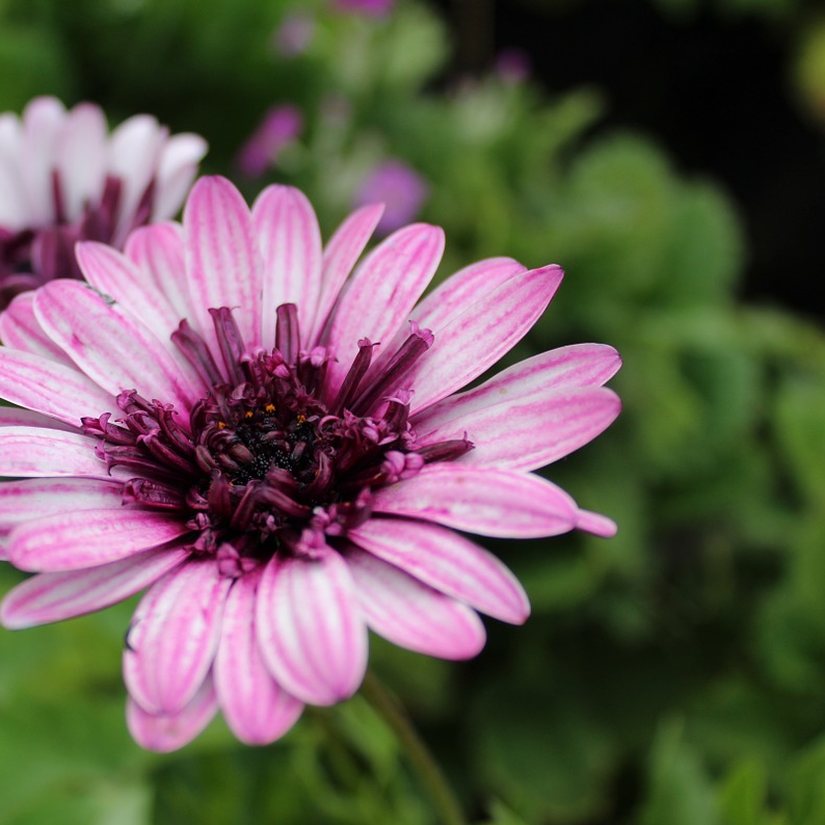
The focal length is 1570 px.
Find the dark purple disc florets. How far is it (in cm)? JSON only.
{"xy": [271, 441], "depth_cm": 15.8}
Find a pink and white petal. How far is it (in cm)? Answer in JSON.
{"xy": [482, 502], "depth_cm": 13.2}
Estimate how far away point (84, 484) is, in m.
0.144
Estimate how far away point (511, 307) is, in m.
0.142
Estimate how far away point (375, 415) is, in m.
0.150
